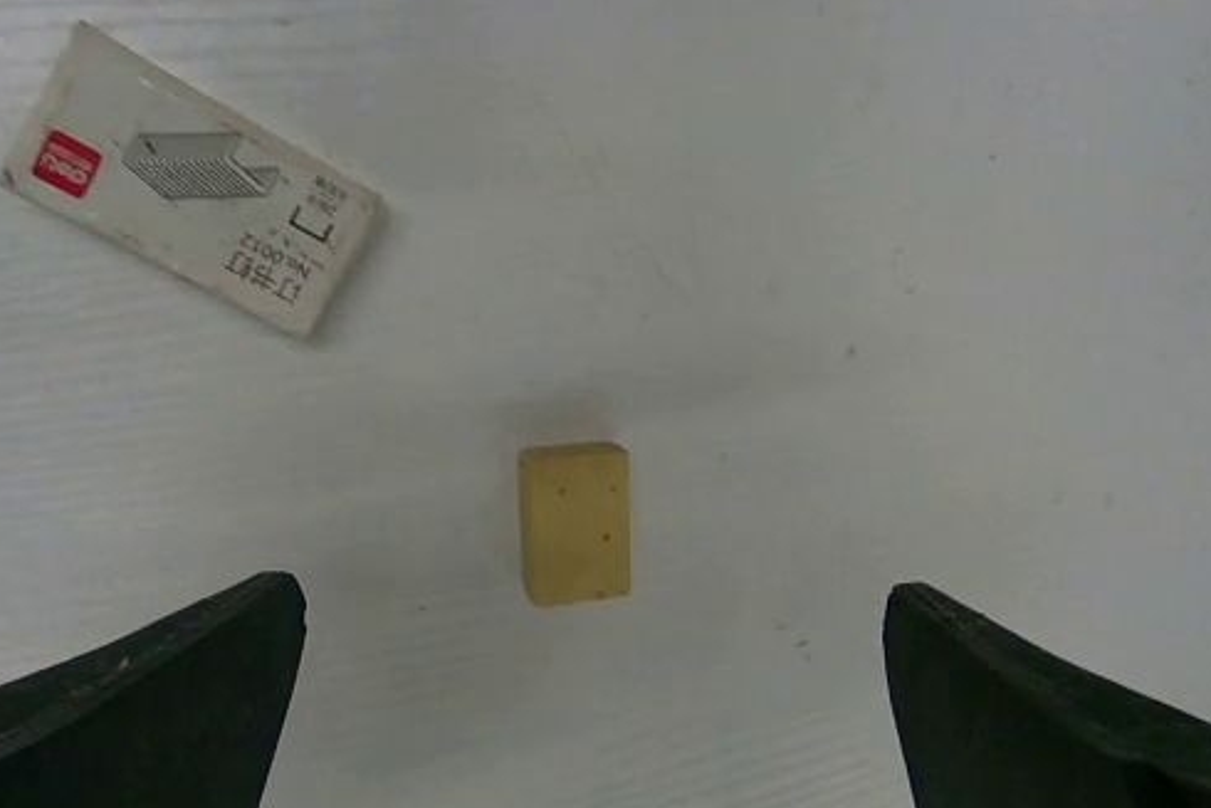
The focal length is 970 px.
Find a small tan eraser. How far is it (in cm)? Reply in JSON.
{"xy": [574, 502], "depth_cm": 20.3}
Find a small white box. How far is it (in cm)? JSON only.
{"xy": [124, 149], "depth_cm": 15.8}
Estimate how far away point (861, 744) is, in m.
0.255
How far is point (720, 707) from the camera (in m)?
0.239
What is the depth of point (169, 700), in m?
0.108
